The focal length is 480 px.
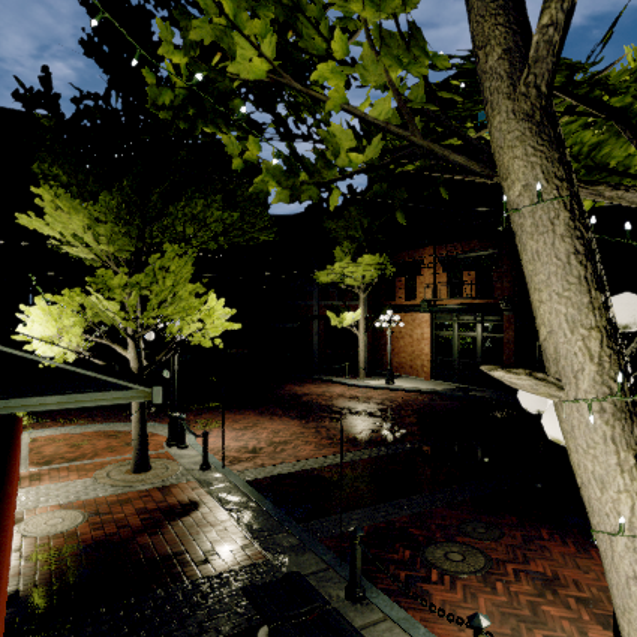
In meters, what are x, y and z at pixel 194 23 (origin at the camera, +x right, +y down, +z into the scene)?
(-0.71, -1.67, 2.68)

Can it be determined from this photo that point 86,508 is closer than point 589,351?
No

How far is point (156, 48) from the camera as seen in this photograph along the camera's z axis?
14.4 feet

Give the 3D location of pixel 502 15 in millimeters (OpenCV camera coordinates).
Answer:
(923, -1519, 2405)

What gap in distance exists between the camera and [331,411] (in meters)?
18.1

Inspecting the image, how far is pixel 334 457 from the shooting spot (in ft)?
40.4

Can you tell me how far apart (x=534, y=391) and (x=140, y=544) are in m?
7.16

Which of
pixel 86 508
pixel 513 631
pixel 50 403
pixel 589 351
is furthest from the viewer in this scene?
pixel 86 508

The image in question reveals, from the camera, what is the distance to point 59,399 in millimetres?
4016

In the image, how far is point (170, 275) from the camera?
10.0 metres

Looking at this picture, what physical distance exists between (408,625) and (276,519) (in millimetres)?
3280

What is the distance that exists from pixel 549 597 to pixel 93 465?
379 inches

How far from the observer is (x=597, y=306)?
2.16 meters

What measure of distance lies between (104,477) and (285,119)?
28.3 ft

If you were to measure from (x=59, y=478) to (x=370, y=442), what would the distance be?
7862mm

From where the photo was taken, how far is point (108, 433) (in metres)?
14.5

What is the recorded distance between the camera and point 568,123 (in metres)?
3.84

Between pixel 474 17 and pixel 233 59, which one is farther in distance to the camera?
pixel 233 59

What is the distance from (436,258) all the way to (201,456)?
17186mm

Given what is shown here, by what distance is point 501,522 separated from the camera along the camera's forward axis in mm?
8637

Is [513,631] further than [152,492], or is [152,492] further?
[152,492]

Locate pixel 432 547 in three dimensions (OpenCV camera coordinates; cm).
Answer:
(179, 362, 767)

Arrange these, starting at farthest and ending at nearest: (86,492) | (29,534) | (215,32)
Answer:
(86,492), (29,534), (215,32)
